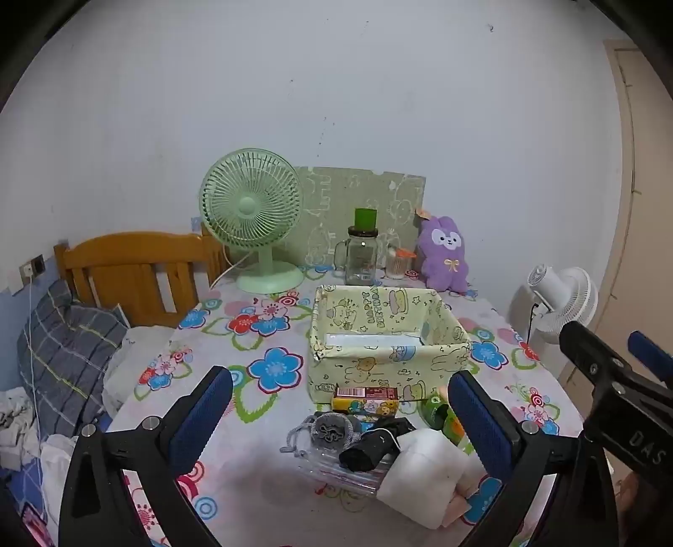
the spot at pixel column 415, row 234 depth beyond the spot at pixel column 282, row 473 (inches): 19.7
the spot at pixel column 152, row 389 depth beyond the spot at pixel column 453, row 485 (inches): 4.4
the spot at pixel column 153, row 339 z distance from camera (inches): 20.5
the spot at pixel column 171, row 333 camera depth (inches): 21.4
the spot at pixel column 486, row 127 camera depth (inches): 22.2
